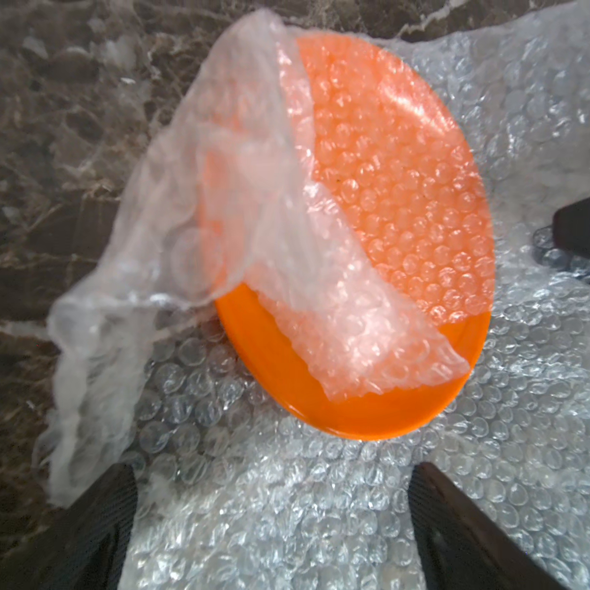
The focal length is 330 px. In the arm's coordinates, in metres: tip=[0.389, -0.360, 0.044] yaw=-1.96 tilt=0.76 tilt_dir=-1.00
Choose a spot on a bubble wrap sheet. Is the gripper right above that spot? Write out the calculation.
Bubble wrap sheet: at (272, 505)
Spot straight below the gripper: (234, 453)
Offset right in the picture: about 0.016 m
Offset up in the picture: about -0.020 m
Picture right, in the arm's axes = (cos(yaw), sin(yaw)) = (cos(-1.96), sin(-1.96)) = (-0.379, -0.925)
Picture up, in the arm's axes = (-sin(yaw), cos(yaw)) = (0.925, -0.379)
Move = offset right * picture right + offset up * picture up = 0.016 * (-0.379, -0.925) + (-0.020) * (0.925, -0.379) = (-0.025, -0.007) m
New position = tip + move = (0.389, -0.360) + (-0.025, -0.007) = (0.364, -0.367) m
Length of the move = sqrt((-0.025)^2 + (-0.007)^2) = 0.026 m
Lined up (within 0.02 m)? 0.026 >= 0.02, so no
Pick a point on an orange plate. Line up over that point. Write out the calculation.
Orange plate: at (397, 168)
Spot straight below the gripper: (234, 453)
Offset right in the picture: about 0.066 m
Offset up in the picture: about 0.107 m
Picture right, in the arm's axes = (cos(yaw), sin(yaw)) = (cos(-1.96), sin(-1.96)) = (-0.379, -0.925)
Picture up, in the arm's axes = (-sin(yaw), cos(yaw)) = (0.925, -0.379)
Move = offset right * picture right + offset up * picture up = 0.066 * (-0.379, -0.925) + 0.107 * (0.925, -0.379) = (0.074, -0.102) m
New position = tip + move = (0.389, -0.360) + (0.074, -0.102) = (0.463, -0.462) m
Length of the move = sqrt(0.074^2 + (-0.102)^2) = 0.126 m
Lined up already (within 0.02 m)? 0.126 >= 0.02, so no
